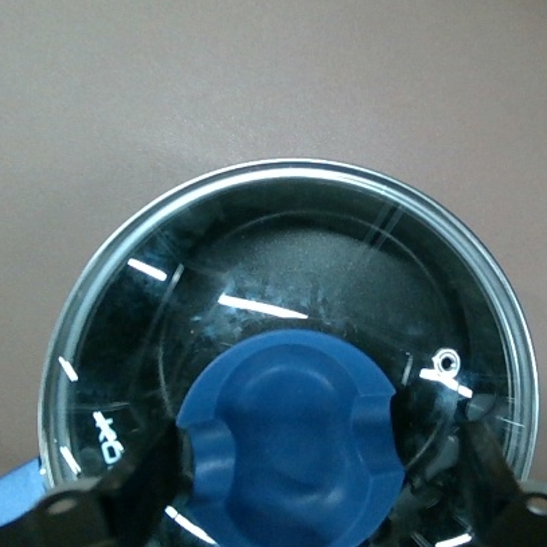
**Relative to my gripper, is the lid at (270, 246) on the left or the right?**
left

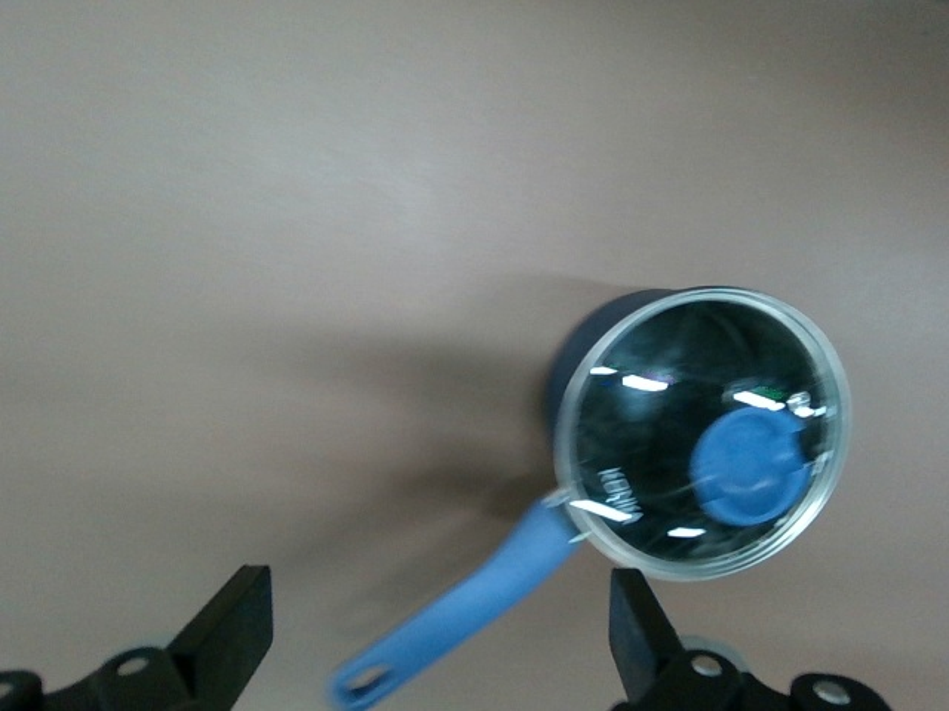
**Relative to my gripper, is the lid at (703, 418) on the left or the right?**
right

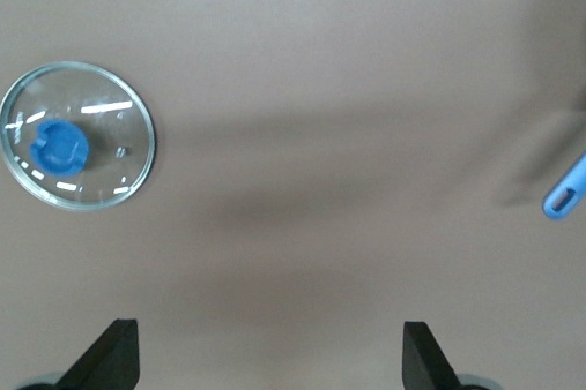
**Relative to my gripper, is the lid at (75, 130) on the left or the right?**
left

